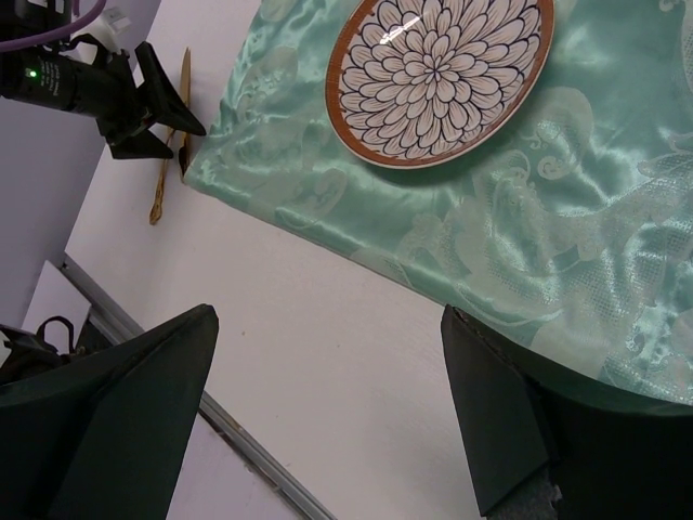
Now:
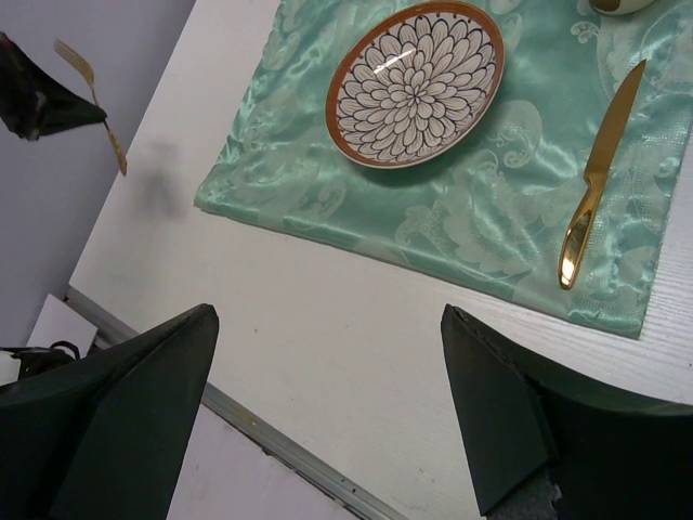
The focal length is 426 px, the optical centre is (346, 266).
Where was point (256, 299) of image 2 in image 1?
[244, 298]
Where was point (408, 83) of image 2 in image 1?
[428, 53]
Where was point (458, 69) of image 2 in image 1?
[492, 38]
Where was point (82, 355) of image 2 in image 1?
[76, 335]
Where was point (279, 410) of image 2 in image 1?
[264, 424]
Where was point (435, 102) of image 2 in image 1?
[459, 81]
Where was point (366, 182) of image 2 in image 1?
[370, 176]
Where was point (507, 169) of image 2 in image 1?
[540, 180]
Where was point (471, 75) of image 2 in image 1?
[508, 47]
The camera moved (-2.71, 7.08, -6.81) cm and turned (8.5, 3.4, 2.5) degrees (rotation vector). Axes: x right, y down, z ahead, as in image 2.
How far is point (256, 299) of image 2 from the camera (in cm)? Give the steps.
In image 1: (244, 298)
Lens distortion: small
Without the rotation = (244, 298) rotated by (-8.5, -3.4, -2.5) degrees = (217, 369)
Disparity in y = 369 - 299 = 70 px
Pixels from centre = 369 - 266 = 103 px
Depth = (focal length · move down - pixels from centre · move ahead) / disparity = (426 · 7.08 - 103 · (-6.81)) / 70 = (3016.08 - (-701.43)) / 70 = 3717.51 / 70 = 53.1 cm
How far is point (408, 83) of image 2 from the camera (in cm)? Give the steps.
In image 1: (428, 53)
Lens distortion: small
Without the rotation = (428, 53) rotated by (-8.5, -3.4, -2.5) degrees = (391, 126)
Disparity in y = 126 - 83 = 43 px
Pixels from centre = 126 - 266 = -140 px
Depth = (focal length · move down - pixels from centre · move ahead) / disparity = (426 · 7.08 - (-140) · (-6.81)) / 43 = (3016.08 - 953.4) / 43 = 2062.68 / 43 = 48.0 cm
